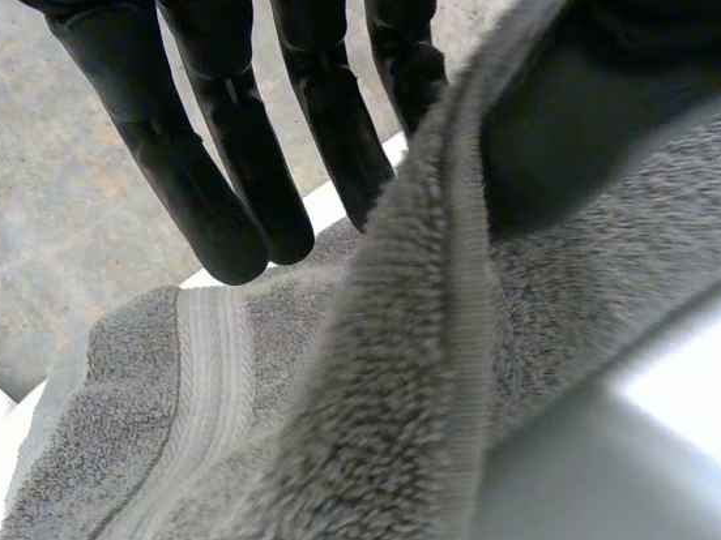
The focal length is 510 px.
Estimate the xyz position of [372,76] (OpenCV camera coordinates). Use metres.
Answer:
(0.017, -0.257, 0.680)

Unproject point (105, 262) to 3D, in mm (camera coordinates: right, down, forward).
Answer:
(-317, -9, 645)

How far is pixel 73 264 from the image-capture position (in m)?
0.636

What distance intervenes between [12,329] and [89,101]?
0.958ft

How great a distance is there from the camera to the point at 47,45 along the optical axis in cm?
57.6

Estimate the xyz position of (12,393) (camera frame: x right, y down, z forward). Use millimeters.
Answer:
(-428, 152, 640)

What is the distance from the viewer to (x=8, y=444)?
507mm

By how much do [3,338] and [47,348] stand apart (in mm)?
49

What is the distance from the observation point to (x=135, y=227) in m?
0.645

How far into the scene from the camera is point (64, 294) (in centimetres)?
64.1

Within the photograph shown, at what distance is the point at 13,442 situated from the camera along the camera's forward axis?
19.62 inches

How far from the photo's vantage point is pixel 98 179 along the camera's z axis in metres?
0.622

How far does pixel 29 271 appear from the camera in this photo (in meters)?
0.625

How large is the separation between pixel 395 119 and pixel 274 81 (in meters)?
0.167

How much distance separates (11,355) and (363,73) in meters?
0.568

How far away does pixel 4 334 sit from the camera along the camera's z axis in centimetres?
63.3

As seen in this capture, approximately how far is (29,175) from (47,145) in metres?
0.041

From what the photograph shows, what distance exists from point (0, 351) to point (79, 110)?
30.9 centimetres
